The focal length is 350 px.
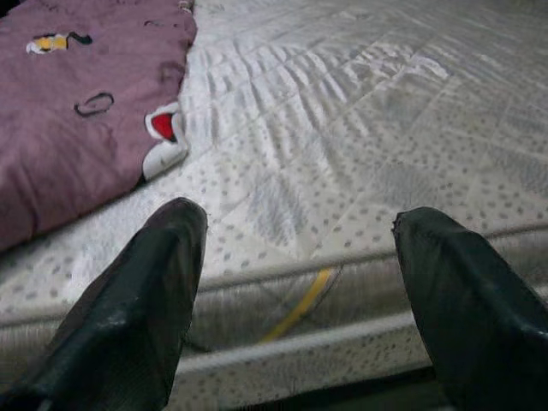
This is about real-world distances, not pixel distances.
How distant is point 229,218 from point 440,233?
11.27 inches

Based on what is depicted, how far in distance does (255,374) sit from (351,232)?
6.55 inches

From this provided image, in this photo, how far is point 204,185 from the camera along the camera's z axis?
1.287 feet

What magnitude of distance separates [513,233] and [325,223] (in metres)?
0.18

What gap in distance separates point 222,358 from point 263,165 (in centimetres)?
21.6

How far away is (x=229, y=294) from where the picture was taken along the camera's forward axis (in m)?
0.29

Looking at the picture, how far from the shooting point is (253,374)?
339mm

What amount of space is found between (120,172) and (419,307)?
1.148 ft

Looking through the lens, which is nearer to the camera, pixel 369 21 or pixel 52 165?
pixel 52 165

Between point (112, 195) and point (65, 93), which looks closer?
point (112, 195)

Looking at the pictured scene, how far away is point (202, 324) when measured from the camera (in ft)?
0.96

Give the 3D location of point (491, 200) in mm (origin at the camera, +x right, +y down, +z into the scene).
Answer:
(232, -2, 372)

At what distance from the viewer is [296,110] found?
524 mm

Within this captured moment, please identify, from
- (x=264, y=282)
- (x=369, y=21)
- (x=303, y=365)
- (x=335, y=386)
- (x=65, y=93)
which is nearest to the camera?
(x=264, y=282)

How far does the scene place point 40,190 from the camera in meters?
0.31

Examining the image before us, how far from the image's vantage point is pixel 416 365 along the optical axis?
42.4 cm

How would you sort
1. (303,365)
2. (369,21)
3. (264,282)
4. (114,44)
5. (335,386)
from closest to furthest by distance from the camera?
(264,282)
(303,365)
(335,386)
(114,44)
(369,21)

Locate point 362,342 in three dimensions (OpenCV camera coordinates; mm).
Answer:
(88, 139, 345)

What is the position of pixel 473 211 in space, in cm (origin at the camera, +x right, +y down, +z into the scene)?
(20.6, 1.0, 36.0)

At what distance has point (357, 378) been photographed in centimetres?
41.6

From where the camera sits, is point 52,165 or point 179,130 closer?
point 52,165

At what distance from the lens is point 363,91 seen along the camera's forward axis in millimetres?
574

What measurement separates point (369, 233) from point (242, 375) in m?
0.18
